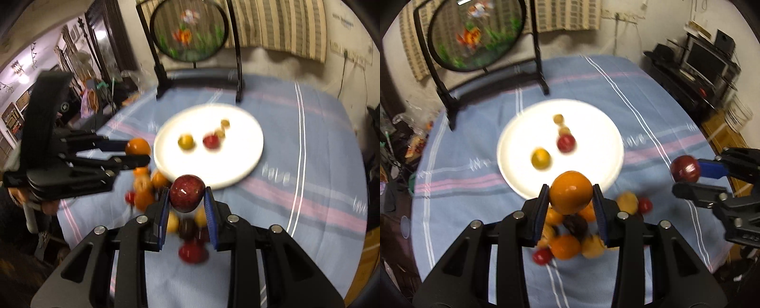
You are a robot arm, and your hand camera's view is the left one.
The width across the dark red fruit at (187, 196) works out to 2.6 cm.
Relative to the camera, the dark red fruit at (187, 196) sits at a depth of 10.5 cm.
